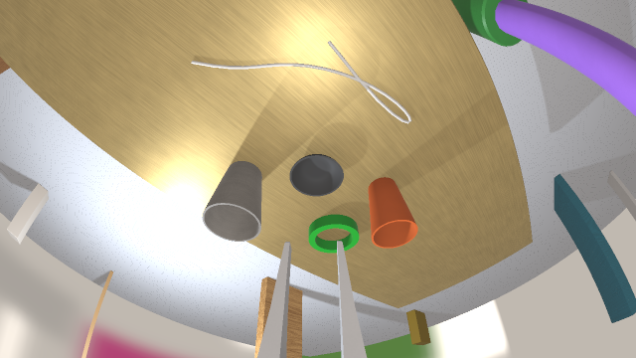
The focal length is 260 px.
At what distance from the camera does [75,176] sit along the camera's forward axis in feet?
4.281

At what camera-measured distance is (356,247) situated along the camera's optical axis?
56.5 cm

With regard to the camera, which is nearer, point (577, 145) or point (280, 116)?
point (280, 116)

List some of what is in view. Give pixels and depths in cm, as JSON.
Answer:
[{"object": "bowl", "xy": [316, 175], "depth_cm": 41.5}, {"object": "cup", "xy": [239, 194], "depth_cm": 33.1}]

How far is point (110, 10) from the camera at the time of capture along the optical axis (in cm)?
21.3

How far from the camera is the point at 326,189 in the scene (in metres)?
0.416

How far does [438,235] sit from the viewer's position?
55.1 centimetres

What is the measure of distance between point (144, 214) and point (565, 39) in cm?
210.5

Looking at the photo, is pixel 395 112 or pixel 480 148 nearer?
pixel 395 112

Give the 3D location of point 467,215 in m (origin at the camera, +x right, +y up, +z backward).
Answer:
(0.337, -0.082, -0.507)

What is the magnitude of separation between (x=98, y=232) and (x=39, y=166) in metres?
0.852

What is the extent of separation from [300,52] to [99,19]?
0.303m

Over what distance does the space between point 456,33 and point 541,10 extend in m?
0.123

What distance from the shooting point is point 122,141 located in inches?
14.07

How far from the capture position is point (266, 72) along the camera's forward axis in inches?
11.92

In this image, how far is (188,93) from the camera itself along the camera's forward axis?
1.032 ft

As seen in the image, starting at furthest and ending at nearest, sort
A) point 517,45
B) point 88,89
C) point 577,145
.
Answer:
point 577,145, point 517,45, point 88,89

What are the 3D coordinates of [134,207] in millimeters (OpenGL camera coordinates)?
(-1324, -205, -1516)
